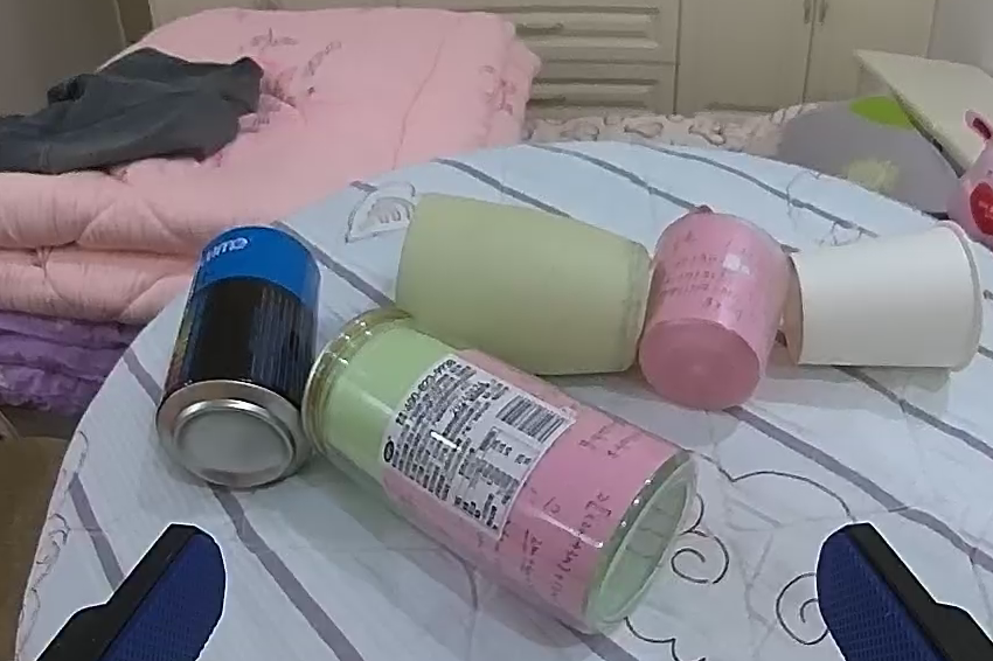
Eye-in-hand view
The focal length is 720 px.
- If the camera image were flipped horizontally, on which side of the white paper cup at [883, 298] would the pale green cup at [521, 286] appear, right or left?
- right
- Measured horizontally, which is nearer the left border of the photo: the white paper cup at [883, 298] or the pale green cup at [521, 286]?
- the pale green cup
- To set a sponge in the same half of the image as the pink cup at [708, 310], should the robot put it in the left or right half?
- right
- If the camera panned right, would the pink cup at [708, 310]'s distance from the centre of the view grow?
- no
